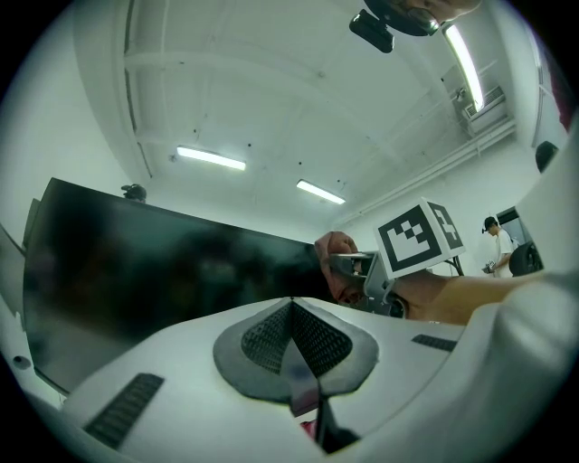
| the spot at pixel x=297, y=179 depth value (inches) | 120.7 |
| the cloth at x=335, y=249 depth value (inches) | 9.7 |
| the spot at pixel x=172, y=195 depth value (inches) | 101.4 |
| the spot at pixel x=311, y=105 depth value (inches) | 64.3 |
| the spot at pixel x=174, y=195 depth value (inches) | 102.0 |
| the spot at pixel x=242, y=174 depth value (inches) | 112.3 |
